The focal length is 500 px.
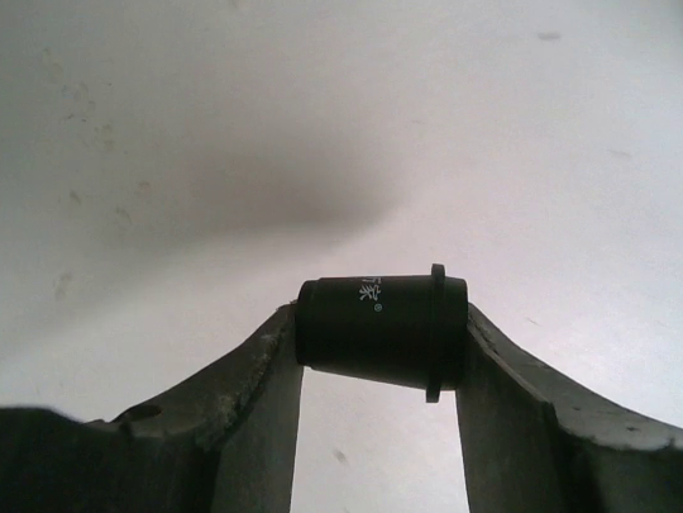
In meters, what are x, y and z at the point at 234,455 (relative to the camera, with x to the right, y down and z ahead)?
(-0.016, 0.029, 0.073)

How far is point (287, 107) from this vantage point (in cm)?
15.6

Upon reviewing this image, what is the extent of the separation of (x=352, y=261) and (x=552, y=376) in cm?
9.2

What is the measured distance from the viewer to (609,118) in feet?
0.543

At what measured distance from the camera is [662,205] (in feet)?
0.574

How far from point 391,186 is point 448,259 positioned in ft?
0.108

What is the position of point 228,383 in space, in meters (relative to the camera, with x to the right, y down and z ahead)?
(-0.020, 0.022, 0.086)

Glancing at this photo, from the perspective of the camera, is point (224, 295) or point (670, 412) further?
point (670, 412)

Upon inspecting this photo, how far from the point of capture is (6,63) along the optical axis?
0.145 m

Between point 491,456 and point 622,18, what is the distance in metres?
0.147

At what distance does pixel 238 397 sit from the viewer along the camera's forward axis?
0.268ft

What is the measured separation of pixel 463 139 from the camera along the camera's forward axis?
0.535 ft

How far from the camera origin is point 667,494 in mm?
42

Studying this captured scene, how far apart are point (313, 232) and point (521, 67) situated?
0.286 ft

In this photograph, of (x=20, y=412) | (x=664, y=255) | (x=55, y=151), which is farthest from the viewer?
(x=664, y=255)

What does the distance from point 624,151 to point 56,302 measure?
0.655ft

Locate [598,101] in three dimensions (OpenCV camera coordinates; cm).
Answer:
(8.7, -5.2, 16.4)

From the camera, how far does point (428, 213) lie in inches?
6.63

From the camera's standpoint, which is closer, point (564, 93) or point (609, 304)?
point (564, 93)

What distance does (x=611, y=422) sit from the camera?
0.066 m

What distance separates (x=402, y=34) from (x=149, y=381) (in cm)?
14.4

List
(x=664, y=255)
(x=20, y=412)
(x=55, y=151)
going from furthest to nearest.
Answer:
(x=664, y=255)
(x=55, y=151)
(x=20, y=412)

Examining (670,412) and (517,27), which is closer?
(517,27)
